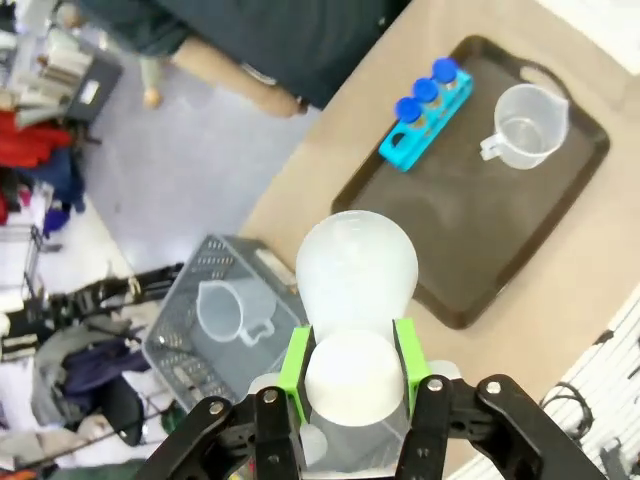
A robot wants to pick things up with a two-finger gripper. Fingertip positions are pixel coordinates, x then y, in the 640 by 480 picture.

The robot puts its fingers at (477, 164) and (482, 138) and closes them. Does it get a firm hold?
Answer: No

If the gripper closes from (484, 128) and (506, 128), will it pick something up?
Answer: Yes

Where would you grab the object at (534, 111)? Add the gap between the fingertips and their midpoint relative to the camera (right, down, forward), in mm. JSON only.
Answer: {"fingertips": [[480, 109], [514, 121]], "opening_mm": 48, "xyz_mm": [232, -172, 419]}

